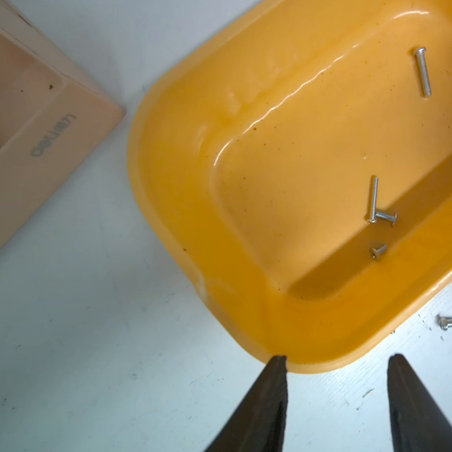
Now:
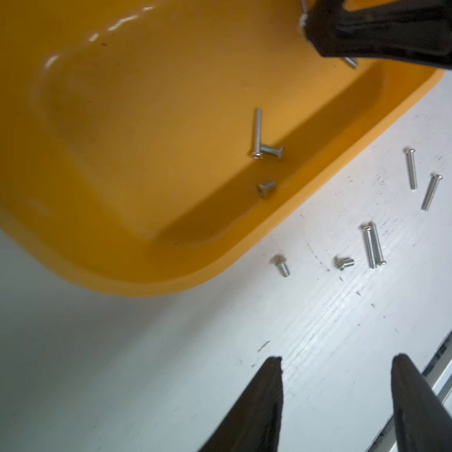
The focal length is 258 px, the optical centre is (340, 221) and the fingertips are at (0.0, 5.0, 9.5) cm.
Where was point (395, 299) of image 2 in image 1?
out of view
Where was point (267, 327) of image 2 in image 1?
[370, 375]
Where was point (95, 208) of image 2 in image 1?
[248, 270]
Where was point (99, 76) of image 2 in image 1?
[252, 156]
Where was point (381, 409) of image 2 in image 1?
out of view
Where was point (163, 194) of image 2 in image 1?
[293, 254]
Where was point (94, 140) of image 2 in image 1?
[246, 210]
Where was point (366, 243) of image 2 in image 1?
out of view
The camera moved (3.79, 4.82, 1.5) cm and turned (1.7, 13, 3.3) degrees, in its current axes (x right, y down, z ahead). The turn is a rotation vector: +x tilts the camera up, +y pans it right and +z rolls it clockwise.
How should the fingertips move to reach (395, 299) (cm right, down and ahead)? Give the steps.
Same point in image 1: out of view, so can't triangulate
Depth ~ 21.7 cm
Right of the camera ~ 4.7 cm
Down from the camera ~ 6.2 cm
From the fingertips = (right, down, depth) - fingertips = (4.7, 6.2, 21.7) - (0.0, 5.0, 9.5) = (4.7, 1.2, 12.2) cm
Would the fingertips close on that exact spot? no
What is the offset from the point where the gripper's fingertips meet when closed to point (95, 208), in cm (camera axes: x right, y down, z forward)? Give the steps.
Same point in image 1: (248, 270)
Lens distortion: small
Without the rotation = (248, 270) rotated by (-1.7, -13, -3.3) degrees = (178, 292)
Shift in y = 292 - 208 = 84 px
Pixels from centre = 292 - 221 = 71 px
Depth = (focal length * move down - pixels from centre * move ahead) / shift = (258 * 4.82 - 71 * 1.5) / 84 = (1243.56 - 106.5) / 84 = 1137.06 / 84 = 13.5 cm
Right of the camera = (x - centre x) * depth / focal length = (95 - 340) * 13.5 / 258 = -12.8 cm
Down from the camera = (y - centre y) * depth / focal length = (208 - 221) * 13.5 / 258 = -0.7 cm
From the fingertips = (right, down, depth) - fingertips = (-12.8, -0.7, 13.5) - (0.0, 5.0, 9.5) = (-12.8, -5.7, 4.0) cm
Would the fingertips close on that exact spot? no
